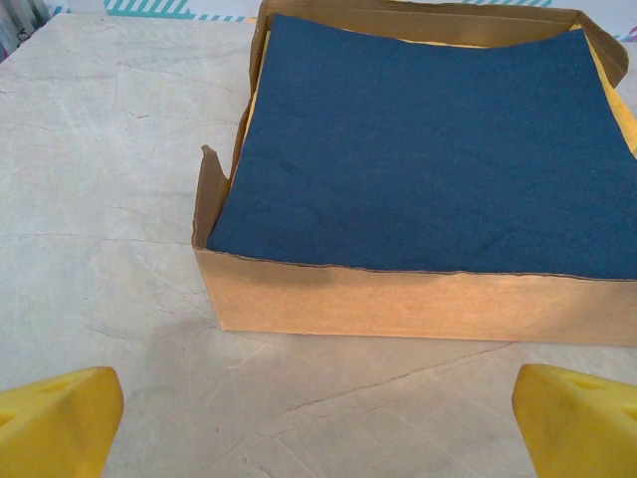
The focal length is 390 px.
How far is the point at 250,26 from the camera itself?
356 mm

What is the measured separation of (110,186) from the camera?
22.0 cm

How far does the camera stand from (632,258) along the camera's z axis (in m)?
0.152

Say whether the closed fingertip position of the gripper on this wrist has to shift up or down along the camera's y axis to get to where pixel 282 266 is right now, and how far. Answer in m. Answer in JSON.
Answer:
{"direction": "up", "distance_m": 0.027}

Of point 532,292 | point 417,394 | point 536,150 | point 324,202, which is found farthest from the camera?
point 536,150

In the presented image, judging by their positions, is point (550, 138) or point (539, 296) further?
point (550, 138)

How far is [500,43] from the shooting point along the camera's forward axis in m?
0.258

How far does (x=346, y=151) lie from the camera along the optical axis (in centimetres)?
19.4

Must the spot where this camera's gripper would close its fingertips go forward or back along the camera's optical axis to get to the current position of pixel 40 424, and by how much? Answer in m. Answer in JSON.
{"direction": "back", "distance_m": 0.025}

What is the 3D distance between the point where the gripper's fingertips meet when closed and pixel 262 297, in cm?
5.2

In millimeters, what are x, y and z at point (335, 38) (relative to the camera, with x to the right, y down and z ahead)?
(15, -129, 249)

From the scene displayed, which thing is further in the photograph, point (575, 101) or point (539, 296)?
point (575, 101)

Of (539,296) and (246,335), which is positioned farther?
(246,335)

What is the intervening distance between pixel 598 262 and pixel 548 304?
0.119 feet

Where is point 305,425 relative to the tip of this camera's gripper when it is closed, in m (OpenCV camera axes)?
(-0.004, 0.033, 0.051)

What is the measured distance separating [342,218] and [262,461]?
0.317 ft

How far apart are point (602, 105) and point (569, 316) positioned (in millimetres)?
147

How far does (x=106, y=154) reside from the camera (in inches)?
9.31

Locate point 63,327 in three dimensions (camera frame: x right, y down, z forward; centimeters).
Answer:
(-10.7, 3.7, 16.6)

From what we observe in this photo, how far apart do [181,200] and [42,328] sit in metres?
0.088

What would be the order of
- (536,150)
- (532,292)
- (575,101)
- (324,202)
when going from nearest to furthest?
(532,292)
(324,202)
(536,150)
(575,101)

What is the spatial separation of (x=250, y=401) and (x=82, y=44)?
13.16 inches

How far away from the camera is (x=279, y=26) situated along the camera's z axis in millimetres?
245

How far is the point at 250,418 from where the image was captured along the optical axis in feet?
0.474

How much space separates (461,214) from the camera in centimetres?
16.8

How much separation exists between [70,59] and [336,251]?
29.6 cm

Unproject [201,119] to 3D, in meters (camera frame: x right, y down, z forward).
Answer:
(-0.075, -0.081, 0.262)
